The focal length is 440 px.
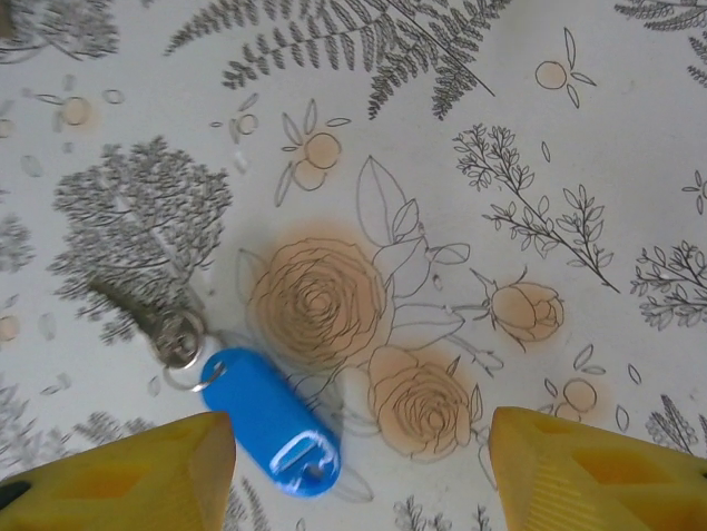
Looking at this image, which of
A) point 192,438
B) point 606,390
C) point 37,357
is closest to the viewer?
point 192,438

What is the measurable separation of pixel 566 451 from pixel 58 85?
0.171 meters

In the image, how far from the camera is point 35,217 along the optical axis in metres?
0.138

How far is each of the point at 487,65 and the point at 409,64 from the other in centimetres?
2.2

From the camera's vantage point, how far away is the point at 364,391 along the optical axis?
122mm

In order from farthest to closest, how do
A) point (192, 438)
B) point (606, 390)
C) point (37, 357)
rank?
point (37, 357) → point (606, 390) → point (192, 438)

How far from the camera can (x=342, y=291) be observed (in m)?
0.124

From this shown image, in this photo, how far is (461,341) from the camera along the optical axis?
11.9 centimetres

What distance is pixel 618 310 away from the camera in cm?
11.4

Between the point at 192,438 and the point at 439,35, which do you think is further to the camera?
the point at 439,35

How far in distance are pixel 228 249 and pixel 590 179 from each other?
4.07 inches

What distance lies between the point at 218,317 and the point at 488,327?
0.077 metres

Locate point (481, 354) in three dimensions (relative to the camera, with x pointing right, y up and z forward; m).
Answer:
(0.035, -0.024, 0.118)

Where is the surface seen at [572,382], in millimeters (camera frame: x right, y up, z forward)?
(59, -31, 115)

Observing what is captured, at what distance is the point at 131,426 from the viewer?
130 mm

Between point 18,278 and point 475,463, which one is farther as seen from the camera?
point 18,278

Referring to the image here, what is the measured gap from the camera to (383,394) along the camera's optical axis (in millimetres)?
121

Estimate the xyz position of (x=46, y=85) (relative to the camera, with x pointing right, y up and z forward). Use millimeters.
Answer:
(-99, 58, 139)

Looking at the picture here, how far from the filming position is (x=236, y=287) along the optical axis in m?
0.128

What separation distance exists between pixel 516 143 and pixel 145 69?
4.49 inches

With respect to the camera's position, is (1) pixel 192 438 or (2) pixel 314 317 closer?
(1) pixel 192 438

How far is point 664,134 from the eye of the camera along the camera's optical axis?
0.114 metres

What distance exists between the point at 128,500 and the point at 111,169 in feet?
0.350
